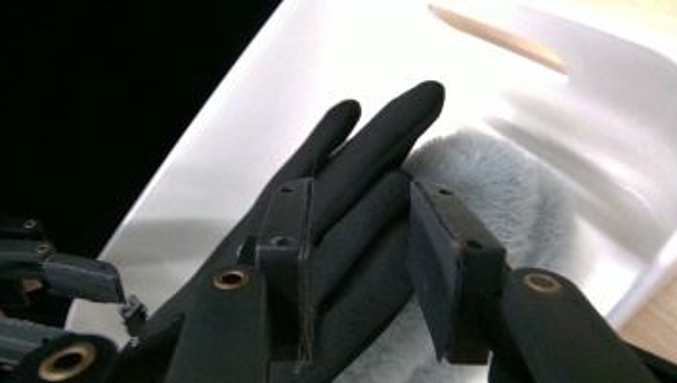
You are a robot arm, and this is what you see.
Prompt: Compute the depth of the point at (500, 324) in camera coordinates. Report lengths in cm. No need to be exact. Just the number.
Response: 7

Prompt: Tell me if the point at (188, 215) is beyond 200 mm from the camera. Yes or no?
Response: yes

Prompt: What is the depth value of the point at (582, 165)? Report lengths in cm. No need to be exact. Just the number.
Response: 19

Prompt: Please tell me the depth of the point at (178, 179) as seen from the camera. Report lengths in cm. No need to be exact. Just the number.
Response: 24

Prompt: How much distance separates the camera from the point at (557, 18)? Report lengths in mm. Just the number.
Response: 125

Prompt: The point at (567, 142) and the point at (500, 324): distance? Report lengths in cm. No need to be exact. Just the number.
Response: 15

